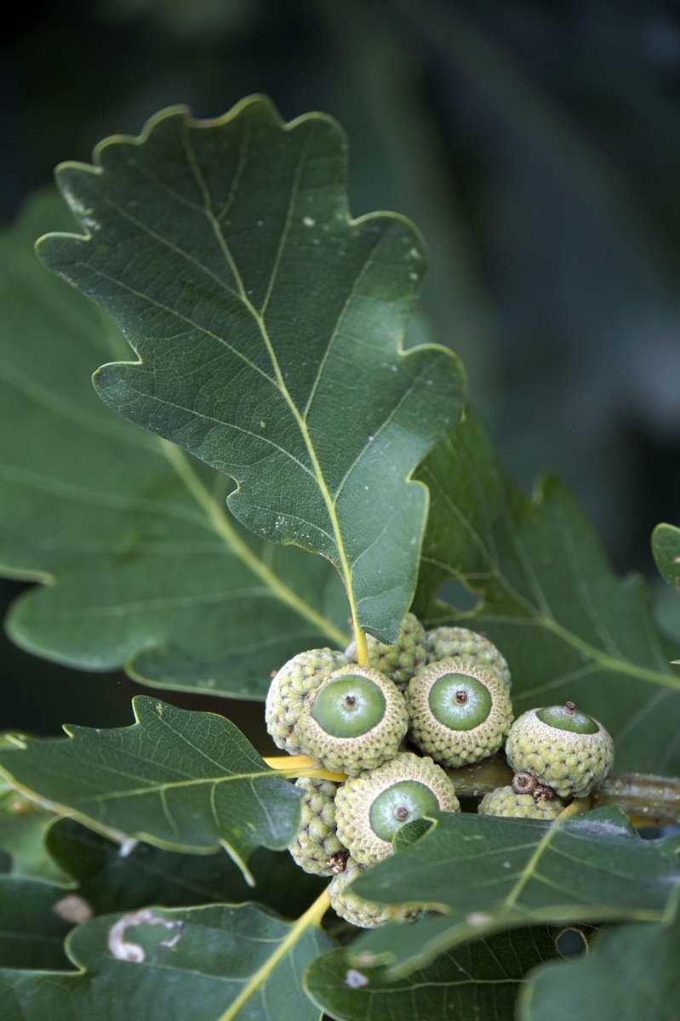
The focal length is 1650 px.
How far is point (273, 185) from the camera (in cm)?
20.9
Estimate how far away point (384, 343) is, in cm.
21.7
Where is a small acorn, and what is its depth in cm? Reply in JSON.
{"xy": [389, 803], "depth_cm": 21.0}
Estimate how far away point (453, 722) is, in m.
0.22
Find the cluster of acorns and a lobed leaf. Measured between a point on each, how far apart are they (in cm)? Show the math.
Cluster of acorns: pixel (434, 724), depth: about 21.7 cm
Lobed leaf: pixel (267, 333), depth: about 21.7 cm
Gap in the image plane: about 5.6 cm
Depth gap = 21.7 - 21.7 = 0.0 cm
Straight-line distance = sqrt(gap in the image plane^2 + depth gap^2) = sqrt(5.6^2 + 0.0^2) = 5.6 cm
